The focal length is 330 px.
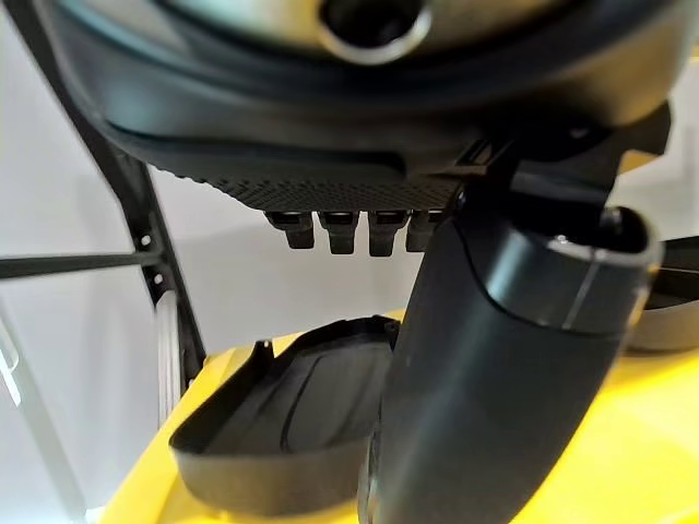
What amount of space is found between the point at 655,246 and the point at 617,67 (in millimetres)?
27

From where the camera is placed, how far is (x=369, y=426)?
0.249m

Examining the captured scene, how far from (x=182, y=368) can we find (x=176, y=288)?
139mm

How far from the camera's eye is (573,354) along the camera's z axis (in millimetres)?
55

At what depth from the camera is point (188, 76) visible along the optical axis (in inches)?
1.78

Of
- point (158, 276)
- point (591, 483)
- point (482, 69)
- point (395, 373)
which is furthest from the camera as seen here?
point (158, 276)

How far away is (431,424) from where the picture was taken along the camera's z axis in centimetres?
6.9

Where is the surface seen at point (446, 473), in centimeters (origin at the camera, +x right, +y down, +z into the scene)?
(1.8, 4.2, 7.1)

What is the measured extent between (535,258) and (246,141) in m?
0.050

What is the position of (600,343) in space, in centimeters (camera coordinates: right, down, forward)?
(3.9, 1.1, 5.4)

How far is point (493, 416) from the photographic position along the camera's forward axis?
0.062 metres

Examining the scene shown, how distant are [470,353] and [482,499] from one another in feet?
0.120

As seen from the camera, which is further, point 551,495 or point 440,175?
point 551,495

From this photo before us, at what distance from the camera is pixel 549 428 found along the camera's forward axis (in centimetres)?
6.1

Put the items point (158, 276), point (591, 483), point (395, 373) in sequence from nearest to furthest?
point (395, 373), point (591, 483), point (158, 276)

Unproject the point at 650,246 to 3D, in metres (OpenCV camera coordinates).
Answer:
(0.044, -0.005, 0.051)

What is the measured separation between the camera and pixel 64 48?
45mm

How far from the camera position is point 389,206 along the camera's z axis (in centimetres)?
8.7

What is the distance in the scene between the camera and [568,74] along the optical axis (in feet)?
0.147

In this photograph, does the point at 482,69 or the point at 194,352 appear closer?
the point at 482,69

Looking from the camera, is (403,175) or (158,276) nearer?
(403,175)

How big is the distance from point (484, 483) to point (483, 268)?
0.047 meters

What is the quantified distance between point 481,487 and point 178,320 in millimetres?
610
